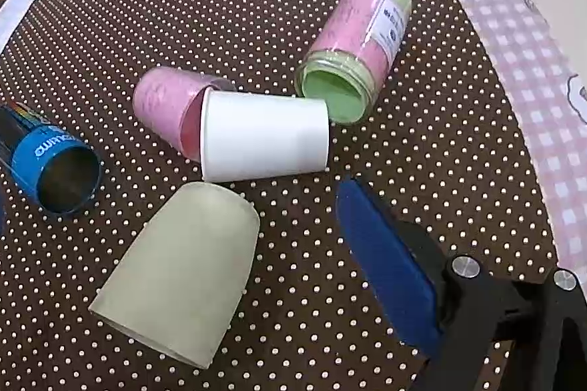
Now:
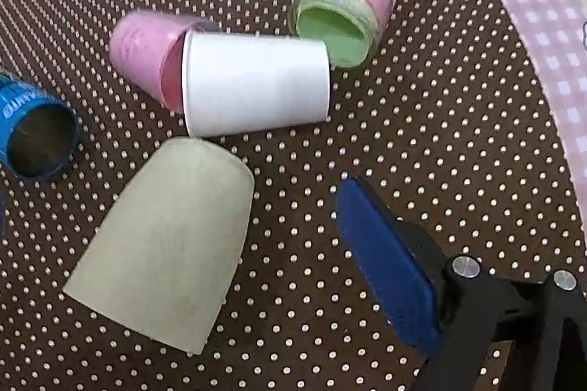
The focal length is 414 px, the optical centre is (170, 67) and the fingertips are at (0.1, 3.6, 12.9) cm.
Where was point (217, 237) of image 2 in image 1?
[226, 267]
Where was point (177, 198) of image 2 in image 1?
[191, 232]
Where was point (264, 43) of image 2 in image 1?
[273, 102]
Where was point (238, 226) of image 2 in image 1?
[244, 260]
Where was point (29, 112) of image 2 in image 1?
[58, 153]
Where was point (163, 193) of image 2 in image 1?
[179, 228]
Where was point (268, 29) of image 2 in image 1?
[276, 88]
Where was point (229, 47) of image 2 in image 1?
[242, 105]
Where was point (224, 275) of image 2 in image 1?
[230, 301]
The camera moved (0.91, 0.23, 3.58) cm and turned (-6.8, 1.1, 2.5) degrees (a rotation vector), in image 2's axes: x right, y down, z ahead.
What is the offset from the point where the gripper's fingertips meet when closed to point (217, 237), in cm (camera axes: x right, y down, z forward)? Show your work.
In image 1: (226, 267)
Lens distortion: too large to triangulate
Estimated depth ≈ 19.2 cm
Right of the camera ≈ 2.3 cm
Down from the camera ≈ 8.5 cm
From the fingertips = (right, down, depth) - fingertips = (2.3, 8.5, 19.2) - (0.1, 3.6, 12.9) = (2.2, 4.9, 6.3) cm
Would the fingertips close on that exact spot? no
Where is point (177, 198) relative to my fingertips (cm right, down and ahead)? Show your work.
In image 1: (191, 232)
Lens distortion: too large to triangulate
Estimated depth ≈ 19.7 cm
Right of the camera ≈ 0.3 cm
Down from the camera ≈ 6.5 cm
From the fingertips = (right, down, depth) - fingertips = (0.3, 6.5, 19.7) - (0.1, 3.6, 12.9) = (0.2, 2.9, 6.8) cm
Would the fingertips close on that exact spot? no
